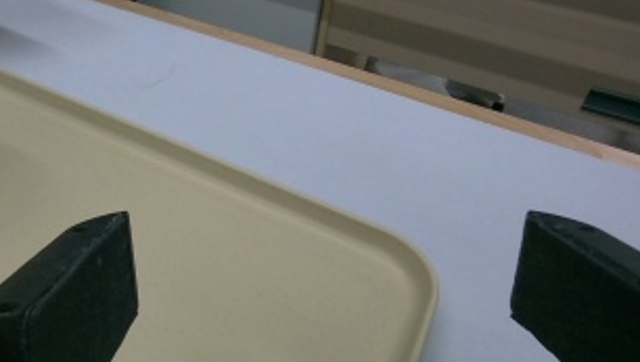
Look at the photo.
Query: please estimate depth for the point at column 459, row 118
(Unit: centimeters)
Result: 38.9 cm.
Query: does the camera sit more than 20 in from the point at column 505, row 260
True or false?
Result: False.
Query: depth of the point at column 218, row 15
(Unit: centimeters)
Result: 158.4 cm.
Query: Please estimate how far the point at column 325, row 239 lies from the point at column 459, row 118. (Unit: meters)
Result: 0.214 m.
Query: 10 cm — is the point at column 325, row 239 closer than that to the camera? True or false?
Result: False.
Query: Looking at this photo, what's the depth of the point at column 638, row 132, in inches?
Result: 50.2 in.
